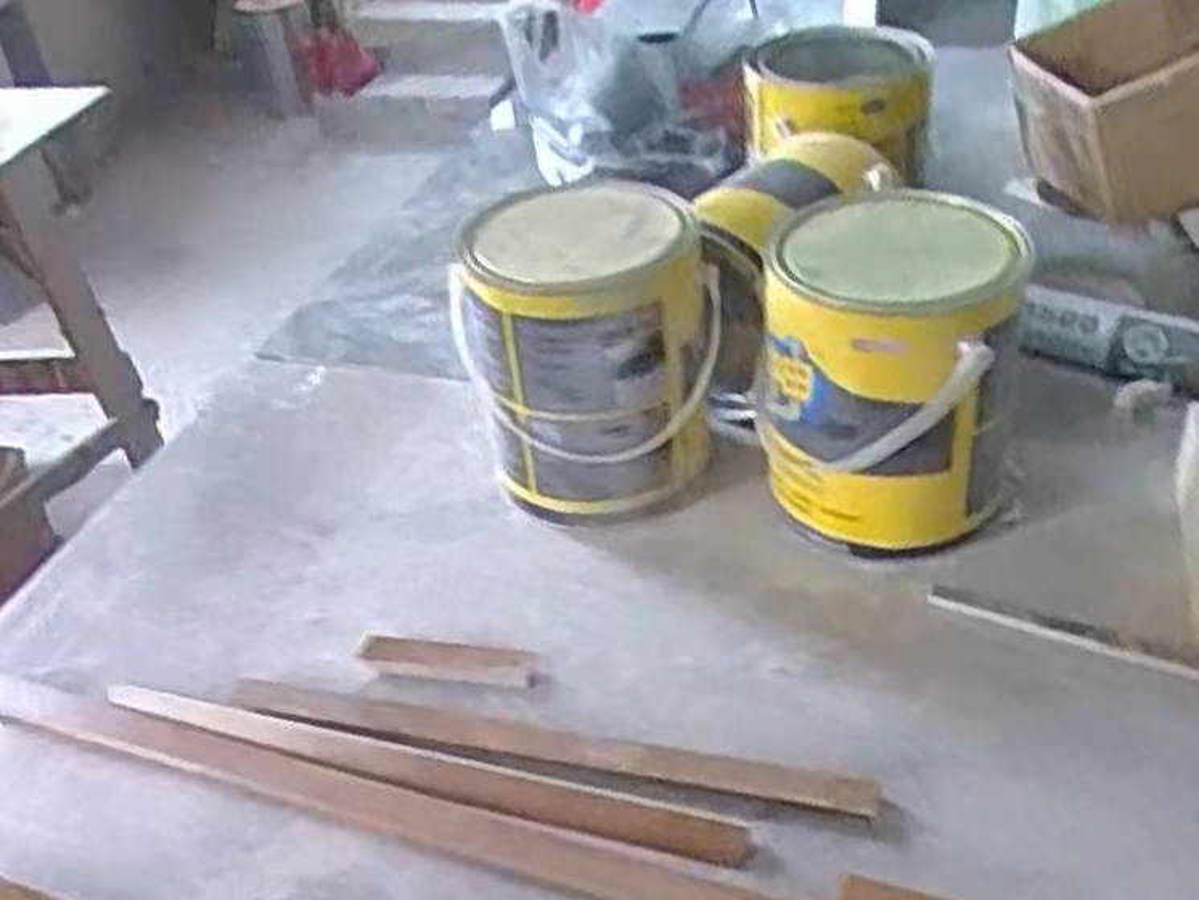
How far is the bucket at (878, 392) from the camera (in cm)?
70.9
